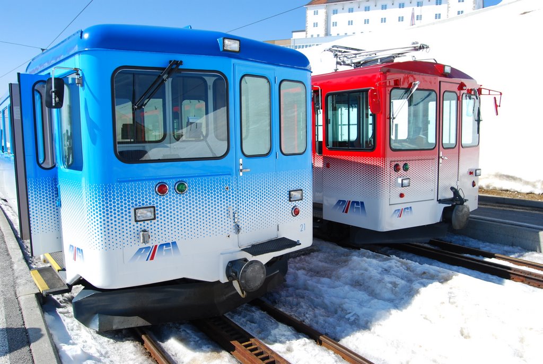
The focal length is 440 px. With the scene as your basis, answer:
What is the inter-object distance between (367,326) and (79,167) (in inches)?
132

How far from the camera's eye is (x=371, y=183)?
22.7ft

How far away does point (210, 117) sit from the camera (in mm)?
4309

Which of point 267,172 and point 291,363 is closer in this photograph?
point 291,363

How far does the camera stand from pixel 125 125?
12.7ft

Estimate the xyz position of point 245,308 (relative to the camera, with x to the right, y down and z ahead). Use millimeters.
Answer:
(-312, 1538, 5309)

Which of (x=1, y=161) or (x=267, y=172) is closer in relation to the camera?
(x=267, y=172)

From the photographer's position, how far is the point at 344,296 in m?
5.38

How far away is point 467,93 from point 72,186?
659 cm

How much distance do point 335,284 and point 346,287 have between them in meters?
0.24

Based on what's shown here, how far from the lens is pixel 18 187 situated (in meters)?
4.45

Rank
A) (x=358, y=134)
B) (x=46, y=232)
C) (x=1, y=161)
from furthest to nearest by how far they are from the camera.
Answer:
(x=1, y=161), (x=358, y=134), (x=46, y=232)

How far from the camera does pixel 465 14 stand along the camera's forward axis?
21156mm

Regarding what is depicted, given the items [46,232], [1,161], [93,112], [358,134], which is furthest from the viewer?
[1,161]

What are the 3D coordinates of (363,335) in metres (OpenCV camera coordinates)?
(0.94, 1.58, 4.48)

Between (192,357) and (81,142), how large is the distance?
2.24m

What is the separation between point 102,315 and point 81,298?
9.8 inches

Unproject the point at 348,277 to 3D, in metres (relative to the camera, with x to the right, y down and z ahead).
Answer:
(1.04, 1.30, 5.96)

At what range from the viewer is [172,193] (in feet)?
13.4

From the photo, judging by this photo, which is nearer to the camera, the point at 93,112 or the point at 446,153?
the point at 93,112

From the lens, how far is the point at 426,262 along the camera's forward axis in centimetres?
729

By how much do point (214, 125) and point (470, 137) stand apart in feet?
18.1

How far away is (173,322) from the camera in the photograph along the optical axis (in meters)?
4.75
